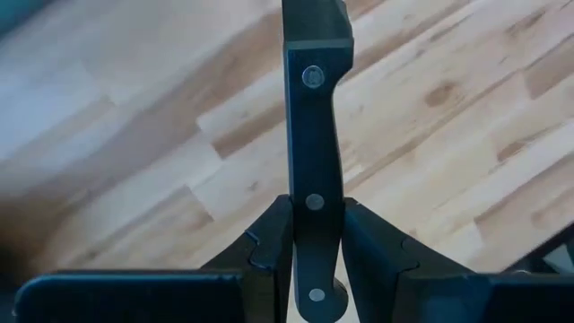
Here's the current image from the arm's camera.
Estimate the distance from the camera to point (256, 308).
41 millimeters

Along the viewing direction, how far away is point (46, 52)?
228 millimeters

Between point (24, 307) and point (471, 203), how much farther out is the latter?
306 millimeters

